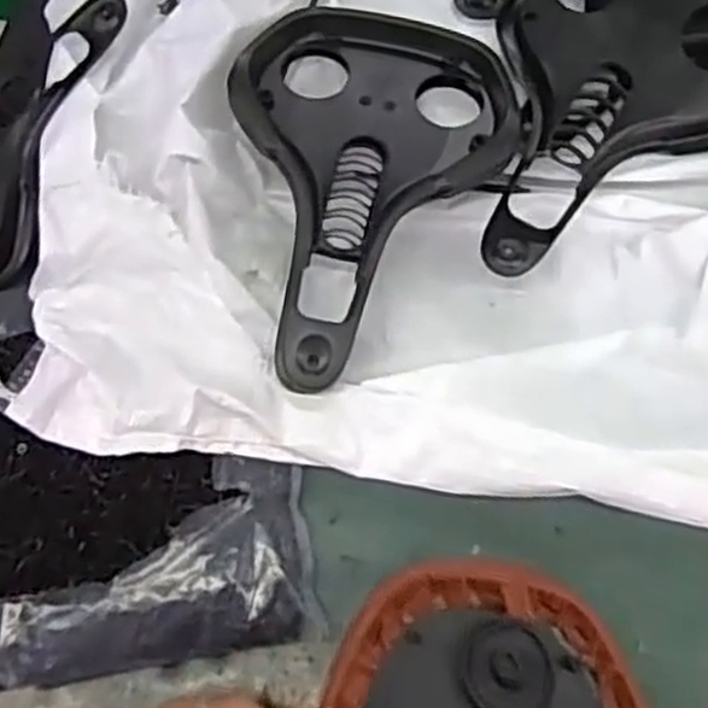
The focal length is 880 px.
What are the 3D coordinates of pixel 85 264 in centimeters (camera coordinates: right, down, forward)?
(-15.9, -5.6, 52.1)

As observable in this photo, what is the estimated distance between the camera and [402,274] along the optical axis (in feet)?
1.765

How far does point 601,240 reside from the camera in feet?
1.797

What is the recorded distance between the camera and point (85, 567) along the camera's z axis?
492 mm

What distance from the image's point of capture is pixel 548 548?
50.0 cm

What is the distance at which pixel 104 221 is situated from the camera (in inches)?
20.93

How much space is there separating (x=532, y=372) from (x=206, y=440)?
0.600ft

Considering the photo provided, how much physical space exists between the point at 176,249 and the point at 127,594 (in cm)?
18.2

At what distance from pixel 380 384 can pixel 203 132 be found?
0.187 metres

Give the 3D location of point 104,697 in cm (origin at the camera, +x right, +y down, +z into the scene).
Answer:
(-12.6, 16.7, 48.8)

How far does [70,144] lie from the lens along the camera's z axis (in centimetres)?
55.3

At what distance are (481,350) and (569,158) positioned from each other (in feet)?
0.426

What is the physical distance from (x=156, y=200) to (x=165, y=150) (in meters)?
0.032

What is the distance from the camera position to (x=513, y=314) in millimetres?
540

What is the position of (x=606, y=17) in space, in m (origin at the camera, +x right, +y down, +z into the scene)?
(0.163, -0.218, 0.536)

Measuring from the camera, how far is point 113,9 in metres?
0.564

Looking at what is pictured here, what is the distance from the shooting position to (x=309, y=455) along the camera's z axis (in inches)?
19.50
